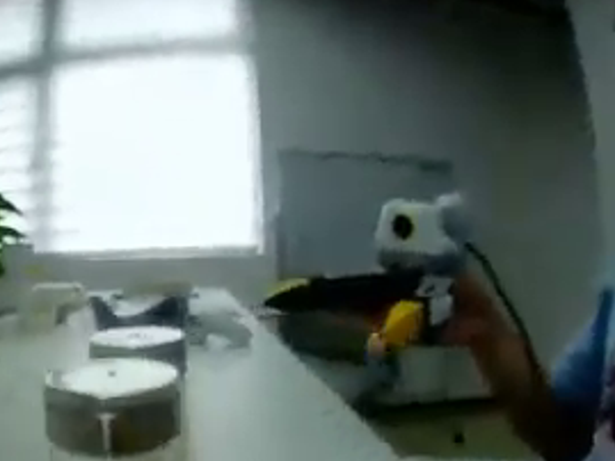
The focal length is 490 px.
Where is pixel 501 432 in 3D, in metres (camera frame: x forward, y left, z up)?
(2.396, -1.174, -1.051)

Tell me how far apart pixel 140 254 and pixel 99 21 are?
4.595ft

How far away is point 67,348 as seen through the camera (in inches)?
29.45

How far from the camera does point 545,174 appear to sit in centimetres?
274.5

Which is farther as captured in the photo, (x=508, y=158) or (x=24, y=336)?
(x=508, y=158)

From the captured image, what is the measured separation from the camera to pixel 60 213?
2303 mm

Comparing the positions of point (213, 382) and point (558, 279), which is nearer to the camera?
point (213, 382)

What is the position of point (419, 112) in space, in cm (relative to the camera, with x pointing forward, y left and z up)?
(263.5, -66.1, 67.8)

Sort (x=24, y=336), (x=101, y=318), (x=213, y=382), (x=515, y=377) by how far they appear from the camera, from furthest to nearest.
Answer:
(x=24, y=336) > (x=101, y=318) > (x=213, y=382) > (x=515, y=377)

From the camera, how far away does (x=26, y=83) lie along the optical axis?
2299 millimetres

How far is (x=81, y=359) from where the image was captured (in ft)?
2.180

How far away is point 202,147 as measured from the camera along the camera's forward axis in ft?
8.068

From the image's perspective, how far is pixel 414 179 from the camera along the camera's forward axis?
2341 millimetres

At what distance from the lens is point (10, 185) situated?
225.4 centimetres

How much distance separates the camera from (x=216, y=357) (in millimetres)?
727

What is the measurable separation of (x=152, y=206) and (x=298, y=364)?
1.908 m

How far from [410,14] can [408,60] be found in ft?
1.083

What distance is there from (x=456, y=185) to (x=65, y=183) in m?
2.113

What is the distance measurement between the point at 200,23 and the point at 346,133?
100.8 cm

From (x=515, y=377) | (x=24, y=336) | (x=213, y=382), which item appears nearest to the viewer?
(x=515, y=377)

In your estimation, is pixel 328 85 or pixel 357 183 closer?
pixel 357 183

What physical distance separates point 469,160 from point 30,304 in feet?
7.880

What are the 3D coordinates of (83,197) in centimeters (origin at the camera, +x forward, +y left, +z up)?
(233.2, 116.7, 20.7)
